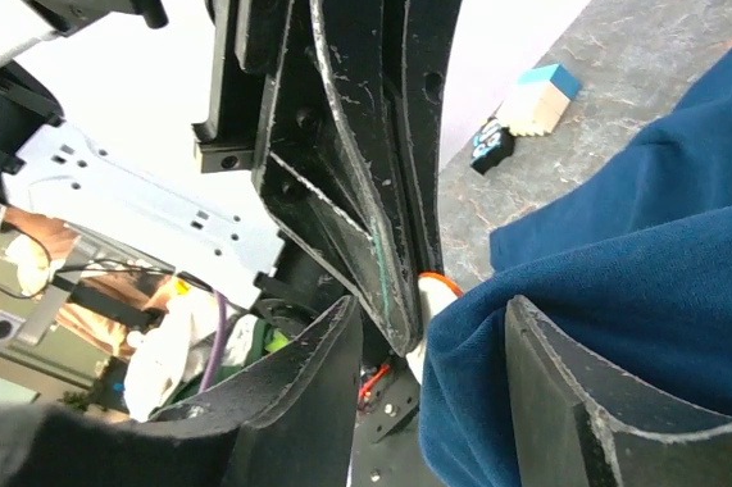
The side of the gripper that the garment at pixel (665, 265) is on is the right.
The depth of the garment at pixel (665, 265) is thirteen centimetres.
